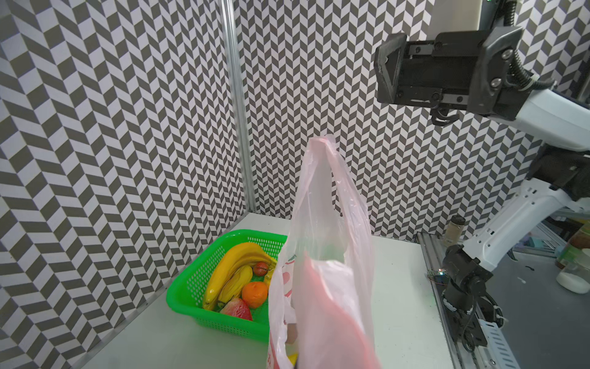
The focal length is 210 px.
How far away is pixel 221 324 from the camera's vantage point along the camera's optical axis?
0.43 metres

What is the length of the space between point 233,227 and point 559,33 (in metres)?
1.07

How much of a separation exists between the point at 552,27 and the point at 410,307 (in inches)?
28.78

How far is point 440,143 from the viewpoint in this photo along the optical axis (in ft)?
2.16

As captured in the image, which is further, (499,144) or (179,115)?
(499,144)

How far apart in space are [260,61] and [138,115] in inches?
15.66

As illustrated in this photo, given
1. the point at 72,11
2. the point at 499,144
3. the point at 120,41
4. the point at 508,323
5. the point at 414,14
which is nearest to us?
the point at 72,11

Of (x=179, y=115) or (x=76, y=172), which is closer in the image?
(x=76, y=172)

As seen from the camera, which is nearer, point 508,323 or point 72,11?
point 72,11

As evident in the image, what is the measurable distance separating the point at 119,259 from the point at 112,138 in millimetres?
244

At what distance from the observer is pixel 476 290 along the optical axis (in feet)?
1.51

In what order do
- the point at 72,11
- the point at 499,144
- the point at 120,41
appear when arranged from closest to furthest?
the point at 72,11 < the point at 120,41 < the point at 499,144

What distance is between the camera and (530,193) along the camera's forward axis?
1.267 ft

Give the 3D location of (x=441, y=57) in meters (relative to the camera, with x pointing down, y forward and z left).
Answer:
(-0.140, 0.217, -0.131)

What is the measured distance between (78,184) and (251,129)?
500mm

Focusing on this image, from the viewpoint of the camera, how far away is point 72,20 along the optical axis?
34.9 centimetres

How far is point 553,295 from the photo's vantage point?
566 mm

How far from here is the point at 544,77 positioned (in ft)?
1.77

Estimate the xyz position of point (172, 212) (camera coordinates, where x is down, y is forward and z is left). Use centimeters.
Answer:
(3.3, 57.1, 39.6)

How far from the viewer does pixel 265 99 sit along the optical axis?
0.72 meters

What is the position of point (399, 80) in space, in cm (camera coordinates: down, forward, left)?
(-13.0, 24.0, -9.7)

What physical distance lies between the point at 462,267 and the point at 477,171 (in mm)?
367

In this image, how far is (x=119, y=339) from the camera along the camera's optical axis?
43.9 cm
